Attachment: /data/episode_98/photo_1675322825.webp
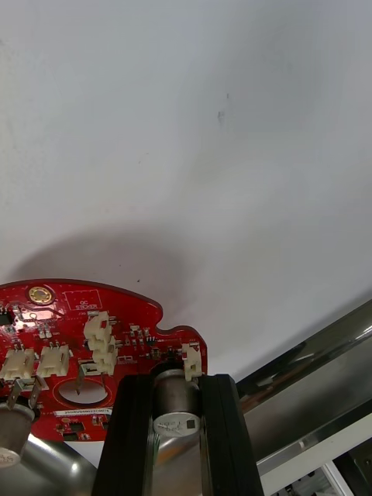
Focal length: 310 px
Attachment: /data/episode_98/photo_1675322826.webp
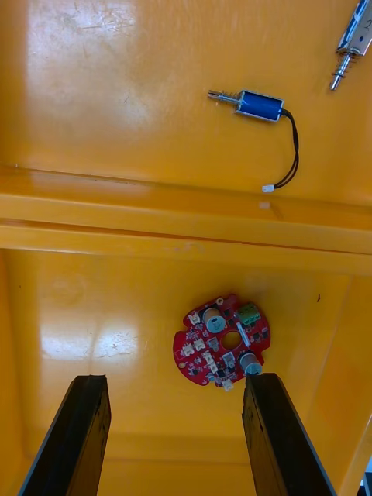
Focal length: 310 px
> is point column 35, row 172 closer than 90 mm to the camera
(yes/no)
No
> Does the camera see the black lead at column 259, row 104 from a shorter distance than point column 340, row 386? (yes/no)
Yes
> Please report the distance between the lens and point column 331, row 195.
243 mm, roughly.
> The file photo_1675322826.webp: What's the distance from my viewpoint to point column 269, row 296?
271 mm, roughly.
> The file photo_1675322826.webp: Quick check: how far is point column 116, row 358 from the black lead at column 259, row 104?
About 248 mm, straight-line.
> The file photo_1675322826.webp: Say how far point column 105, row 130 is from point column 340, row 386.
299 mm or so.
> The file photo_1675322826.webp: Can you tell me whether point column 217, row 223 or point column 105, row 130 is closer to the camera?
Point column 217, row 223 is in front.
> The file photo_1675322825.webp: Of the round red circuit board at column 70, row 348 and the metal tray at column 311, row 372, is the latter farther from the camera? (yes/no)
Yes
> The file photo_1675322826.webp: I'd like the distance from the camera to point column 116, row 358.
The camera is 288 mm from point column 116, row 358.
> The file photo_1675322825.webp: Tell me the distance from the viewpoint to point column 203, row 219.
Somewhere near 115 mm.
